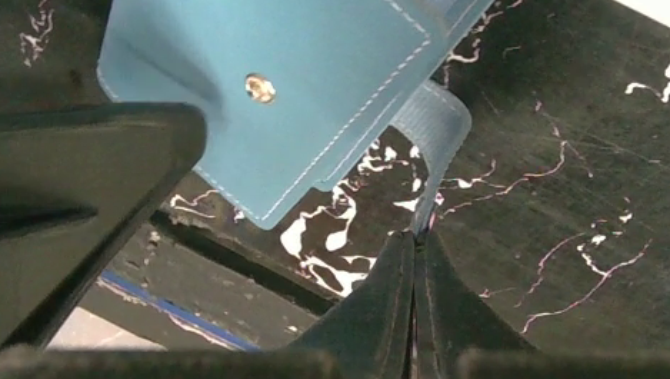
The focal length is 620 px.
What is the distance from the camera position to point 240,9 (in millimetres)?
141

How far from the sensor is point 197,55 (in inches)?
6.26

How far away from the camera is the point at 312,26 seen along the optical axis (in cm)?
13.3

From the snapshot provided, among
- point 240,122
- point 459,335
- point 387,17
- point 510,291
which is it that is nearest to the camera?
point 459,335

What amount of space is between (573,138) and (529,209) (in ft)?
0.109

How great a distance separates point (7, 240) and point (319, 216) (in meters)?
0.117

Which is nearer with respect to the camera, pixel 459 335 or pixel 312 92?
pixel 459 335

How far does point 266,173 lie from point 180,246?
13.2 centimetres

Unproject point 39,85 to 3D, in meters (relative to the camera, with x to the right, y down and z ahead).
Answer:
(-0.092, -0.033, 0.209)

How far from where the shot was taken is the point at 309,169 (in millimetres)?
169

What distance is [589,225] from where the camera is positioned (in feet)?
0.588

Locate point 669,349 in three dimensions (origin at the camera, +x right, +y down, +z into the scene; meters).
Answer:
(0.118, 0.057, 0.207)

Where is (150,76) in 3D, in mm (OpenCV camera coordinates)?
(-50, -31, 176)

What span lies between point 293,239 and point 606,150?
129 mm

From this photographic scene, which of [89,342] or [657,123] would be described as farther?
[89,342]

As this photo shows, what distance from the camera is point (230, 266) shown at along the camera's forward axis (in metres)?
0.291

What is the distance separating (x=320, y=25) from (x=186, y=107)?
0.042 meters

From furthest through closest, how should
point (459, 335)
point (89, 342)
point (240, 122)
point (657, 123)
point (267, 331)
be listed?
1. point (89, 342)
2. point (267, 331)
3. point (240, 122)
4. point (657, 123)
5. point (459, 335)

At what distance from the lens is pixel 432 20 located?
0.118m

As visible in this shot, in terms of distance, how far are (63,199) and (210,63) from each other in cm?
4.7

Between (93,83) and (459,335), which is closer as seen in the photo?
(459,335)

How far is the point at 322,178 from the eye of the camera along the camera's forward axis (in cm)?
17.4

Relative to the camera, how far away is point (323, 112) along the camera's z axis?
0.151 m
